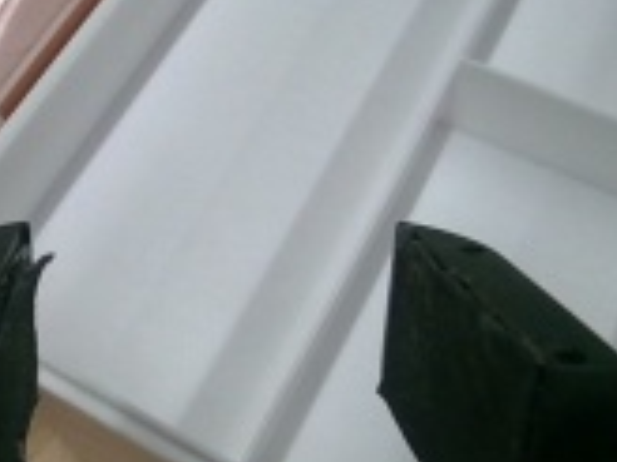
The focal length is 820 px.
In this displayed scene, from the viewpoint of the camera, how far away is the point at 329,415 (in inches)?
7.06

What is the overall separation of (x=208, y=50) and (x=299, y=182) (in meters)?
0.046

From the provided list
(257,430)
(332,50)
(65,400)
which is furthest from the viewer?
(332,50)

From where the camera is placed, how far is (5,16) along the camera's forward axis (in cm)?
23.9

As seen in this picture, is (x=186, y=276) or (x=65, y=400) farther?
(x=186, y=276)

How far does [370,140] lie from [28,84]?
87 mm

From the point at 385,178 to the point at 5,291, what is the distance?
134 mm

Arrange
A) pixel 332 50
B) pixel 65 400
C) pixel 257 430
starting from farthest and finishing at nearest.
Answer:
pixel 332 50 → pixel 257 430 → pixel 65 400

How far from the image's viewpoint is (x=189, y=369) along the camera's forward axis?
0.178 metres

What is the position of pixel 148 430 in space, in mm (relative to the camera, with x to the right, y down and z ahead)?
(-30, 38, 150)

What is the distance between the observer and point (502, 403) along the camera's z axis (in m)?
0.081

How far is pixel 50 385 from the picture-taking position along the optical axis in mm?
150

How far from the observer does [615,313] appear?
0.200m

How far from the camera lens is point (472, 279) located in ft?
0.292

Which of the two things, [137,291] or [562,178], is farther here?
[562,178]

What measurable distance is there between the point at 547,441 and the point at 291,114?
14.6 centimetres

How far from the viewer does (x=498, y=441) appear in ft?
0.267

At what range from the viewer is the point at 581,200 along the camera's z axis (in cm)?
21.4

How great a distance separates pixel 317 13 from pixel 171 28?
40 millimetres

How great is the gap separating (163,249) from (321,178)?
0.140ft

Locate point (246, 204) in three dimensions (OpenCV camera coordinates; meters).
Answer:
(-0.016, -0.006, 0.199)

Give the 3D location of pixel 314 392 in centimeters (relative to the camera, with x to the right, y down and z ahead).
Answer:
(0.0, 3.5, 18.1)

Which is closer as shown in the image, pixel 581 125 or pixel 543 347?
pixel 543 347
